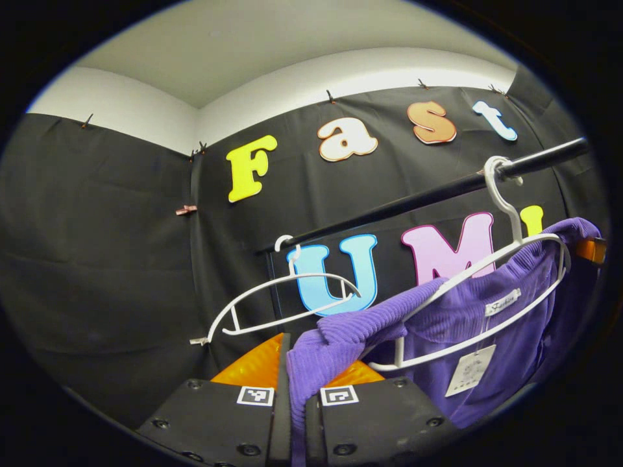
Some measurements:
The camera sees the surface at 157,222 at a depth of 31 in.
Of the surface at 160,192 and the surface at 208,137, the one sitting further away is the surface at 208,137.
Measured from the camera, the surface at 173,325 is 28 in away.
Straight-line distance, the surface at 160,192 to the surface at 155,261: 16 in.
